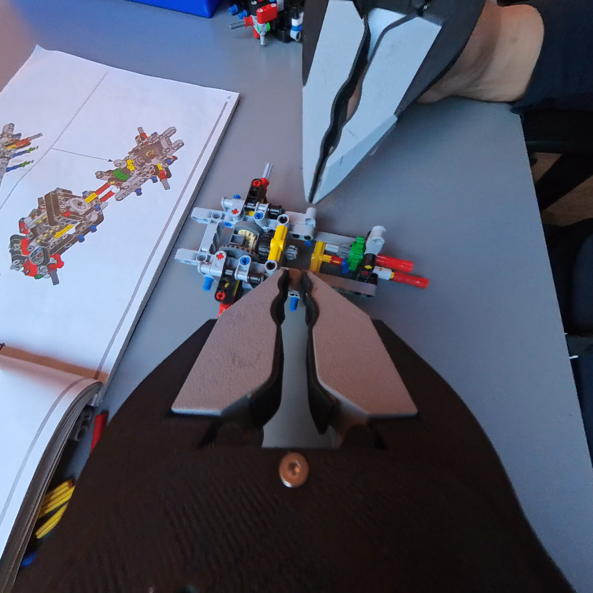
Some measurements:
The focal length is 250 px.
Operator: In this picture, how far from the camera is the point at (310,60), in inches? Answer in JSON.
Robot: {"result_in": 5.7}
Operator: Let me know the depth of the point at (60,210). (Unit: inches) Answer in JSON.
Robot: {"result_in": 7.2}
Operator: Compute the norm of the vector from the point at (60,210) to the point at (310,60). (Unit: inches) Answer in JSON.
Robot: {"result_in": 7.8}
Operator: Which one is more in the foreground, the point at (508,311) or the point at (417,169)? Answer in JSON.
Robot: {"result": "point at (508,311)"}
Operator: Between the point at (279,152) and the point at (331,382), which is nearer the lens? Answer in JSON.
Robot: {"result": "point at (331,382)"}
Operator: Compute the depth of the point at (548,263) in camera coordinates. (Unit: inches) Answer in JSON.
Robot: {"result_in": 7.4}
